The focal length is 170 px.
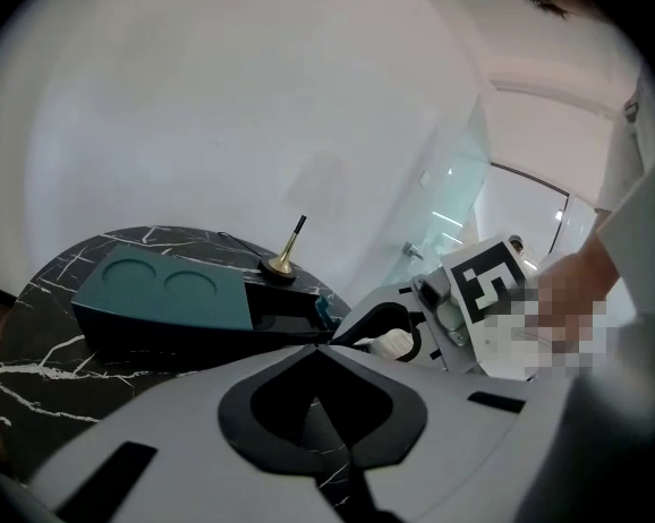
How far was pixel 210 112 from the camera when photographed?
0.351 metres

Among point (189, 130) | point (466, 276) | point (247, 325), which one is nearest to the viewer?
point (466, 276)

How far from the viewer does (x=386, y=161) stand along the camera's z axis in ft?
2.471

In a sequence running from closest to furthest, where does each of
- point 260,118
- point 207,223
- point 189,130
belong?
point 189,130, point 260,118, point 207,223

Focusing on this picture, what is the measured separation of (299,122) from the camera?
50.1 centimetres

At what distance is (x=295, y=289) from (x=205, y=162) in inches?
19.97

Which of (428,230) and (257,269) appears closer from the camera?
(257,269)

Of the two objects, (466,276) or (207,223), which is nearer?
(466,276)

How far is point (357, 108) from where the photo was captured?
556 mm

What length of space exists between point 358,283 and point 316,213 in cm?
72.8

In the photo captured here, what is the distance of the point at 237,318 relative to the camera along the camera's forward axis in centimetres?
21.9

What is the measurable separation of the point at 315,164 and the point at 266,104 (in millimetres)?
310

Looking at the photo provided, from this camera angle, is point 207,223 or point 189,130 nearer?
point 189,130

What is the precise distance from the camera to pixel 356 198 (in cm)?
78.1

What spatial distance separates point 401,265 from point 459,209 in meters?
0.805

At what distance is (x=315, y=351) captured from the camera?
0.099 metres

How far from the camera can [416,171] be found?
34.39 inches

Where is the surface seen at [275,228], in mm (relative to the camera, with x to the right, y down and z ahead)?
(-208, -136, 664)

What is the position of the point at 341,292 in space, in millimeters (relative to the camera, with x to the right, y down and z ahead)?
(89, 194, 1052)

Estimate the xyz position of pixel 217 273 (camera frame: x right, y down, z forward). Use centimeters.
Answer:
(-20.1, 2.2, 27.5)

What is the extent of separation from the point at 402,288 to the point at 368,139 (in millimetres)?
744

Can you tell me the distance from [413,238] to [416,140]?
2.067ft

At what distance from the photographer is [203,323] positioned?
18.0 centimetres
